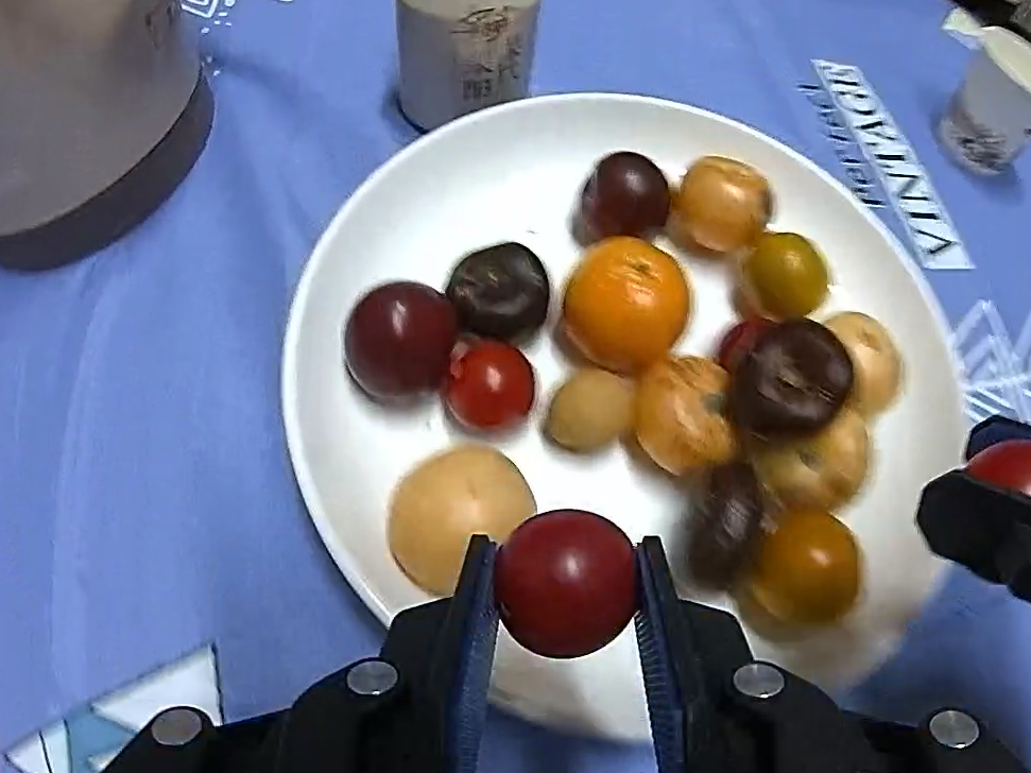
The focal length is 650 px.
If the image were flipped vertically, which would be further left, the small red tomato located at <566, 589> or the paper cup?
the small red tomato
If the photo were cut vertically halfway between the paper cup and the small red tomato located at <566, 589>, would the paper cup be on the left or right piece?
right
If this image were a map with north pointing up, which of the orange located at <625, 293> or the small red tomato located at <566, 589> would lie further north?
the orange
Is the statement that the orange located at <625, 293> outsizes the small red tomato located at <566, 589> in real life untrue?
no
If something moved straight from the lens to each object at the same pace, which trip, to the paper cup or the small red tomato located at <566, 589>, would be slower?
the paper cup
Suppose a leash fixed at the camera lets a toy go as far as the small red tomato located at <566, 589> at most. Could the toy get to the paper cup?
no
